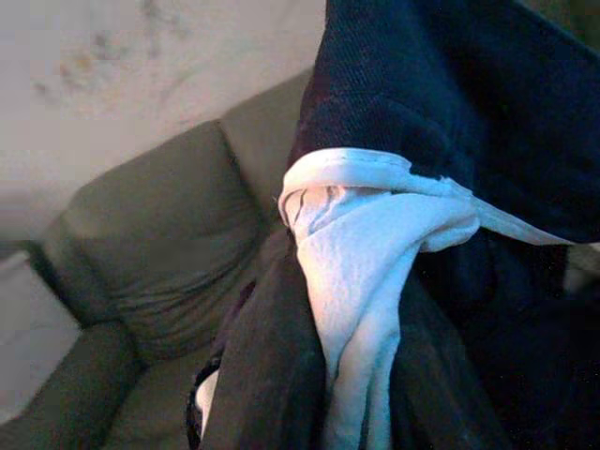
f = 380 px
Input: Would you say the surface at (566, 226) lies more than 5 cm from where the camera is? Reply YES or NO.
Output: YES.
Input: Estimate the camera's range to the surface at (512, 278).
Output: Roughly 11.4 cm.
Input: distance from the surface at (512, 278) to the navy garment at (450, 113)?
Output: Roughly 5.6 cm.
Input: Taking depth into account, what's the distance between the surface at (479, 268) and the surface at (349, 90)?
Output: Roughly 6.5 cm.
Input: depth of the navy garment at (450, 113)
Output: Roughly 9.1 cm.
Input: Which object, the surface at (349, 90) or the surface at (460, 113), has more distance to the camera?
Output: The surface at (460, 113).
